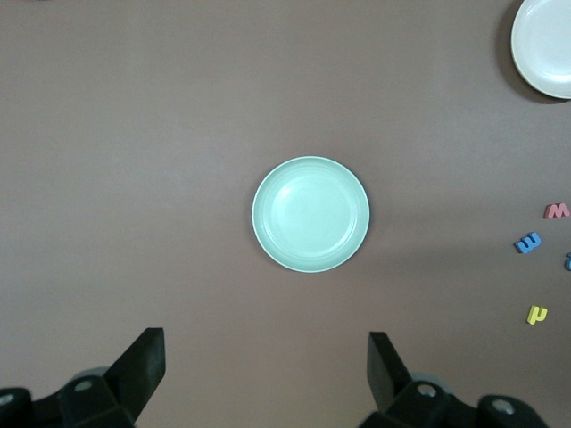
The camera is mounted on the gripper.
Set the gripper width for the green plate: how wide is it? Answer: Best guess: 19.9 centimeters.
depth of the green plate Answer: That's 61.2 centimeters.
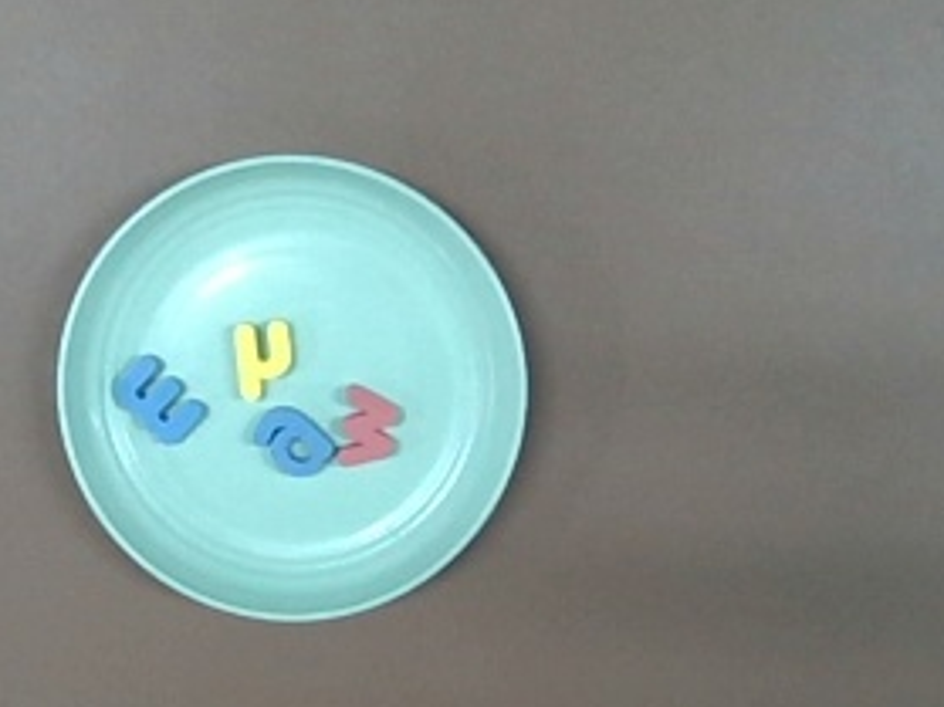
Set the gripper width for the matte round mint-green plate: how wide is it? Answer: Best guess: 20.0 centimeters.
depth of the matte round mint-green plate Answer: That's 56.7 centimeters.
